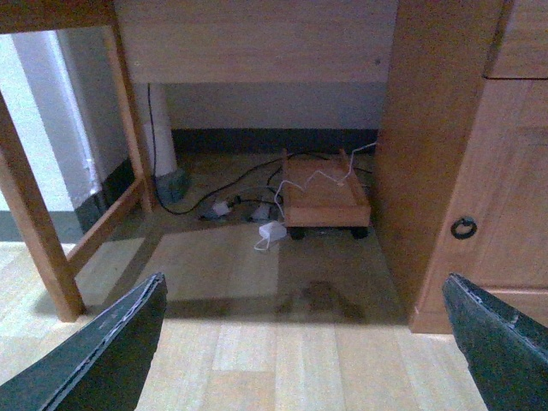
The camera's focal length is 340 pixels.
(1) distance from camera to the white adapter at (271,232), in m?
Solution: The white adapter at (271,232) sits about 1.004 m away.
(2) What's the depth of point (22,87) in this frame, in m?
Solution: Its depth is about 0.818 m.
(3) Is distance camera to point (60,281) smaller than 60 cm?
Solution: no
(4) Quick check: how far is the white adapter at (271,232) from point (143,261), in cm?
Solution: About 36.2 cm apart.
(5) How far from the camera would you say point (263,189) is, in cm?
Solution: Roughly 127.0 cm from the viewpoint.
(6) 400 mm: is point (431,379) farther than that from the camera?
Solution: yes
